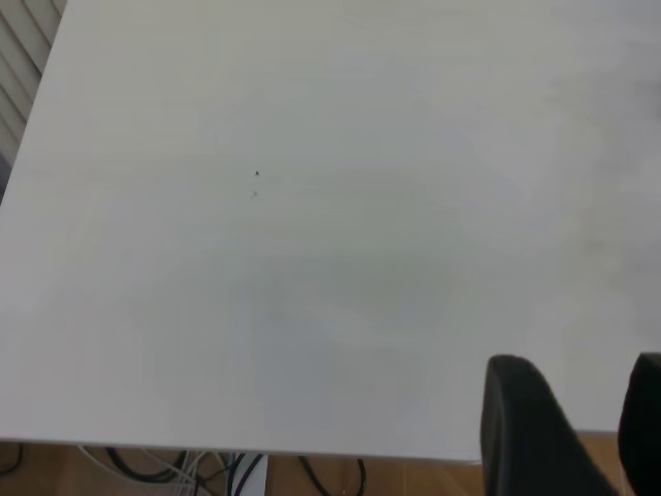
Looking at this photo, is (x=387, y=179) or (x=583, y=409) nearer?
(x=583, y=409)

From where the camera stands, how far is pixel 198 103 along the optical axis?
58.9 centimetres

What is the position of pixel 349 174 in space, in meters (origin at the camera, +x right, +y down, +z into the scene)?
(0.010, -0.071, 0.547)

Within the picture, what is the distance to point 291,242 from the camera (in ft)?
1.715

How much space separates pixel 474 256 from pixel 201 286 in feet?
0.723

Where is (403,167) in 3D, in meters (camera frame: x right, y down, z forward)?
(0.057, -0.076, 0.547)

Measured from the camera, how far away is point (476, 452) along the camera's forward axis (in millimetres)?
445

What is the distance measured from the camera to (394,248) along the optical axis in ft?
1.689

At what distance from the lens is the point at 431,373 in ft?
1.540

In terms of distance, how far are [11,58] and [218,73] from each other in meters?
0.257

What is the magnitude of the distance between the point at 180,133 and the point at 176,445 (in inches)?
10.82

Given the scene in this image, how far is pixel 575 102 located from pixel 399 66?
0.162 m

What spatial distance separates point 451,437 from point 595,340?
131mm

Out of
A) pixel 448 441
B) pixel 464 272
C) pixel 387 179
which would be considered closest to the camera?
pixel 448 441

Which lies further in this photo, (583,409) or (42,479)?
(42,479)

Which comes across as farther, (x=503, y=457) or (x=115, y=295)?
(x=115, y=295)

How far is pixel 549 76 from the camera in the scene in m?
0.579

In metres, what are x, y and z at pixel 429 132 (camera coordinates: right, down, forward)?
(0.081, -0.109, 0.561)

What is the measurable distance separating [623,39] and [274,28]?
32.9 cm

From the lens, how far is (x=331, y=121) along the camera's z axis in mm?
572

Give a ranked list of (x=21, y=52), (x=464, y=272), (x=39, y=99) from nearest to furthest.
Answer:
(x=464, y=272) → (x=39, y=99) → (x=21, y=52)

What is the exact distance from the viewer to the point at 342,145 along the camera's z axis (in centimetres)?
56.0

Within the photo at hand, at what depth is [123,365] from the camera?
1.595 ft
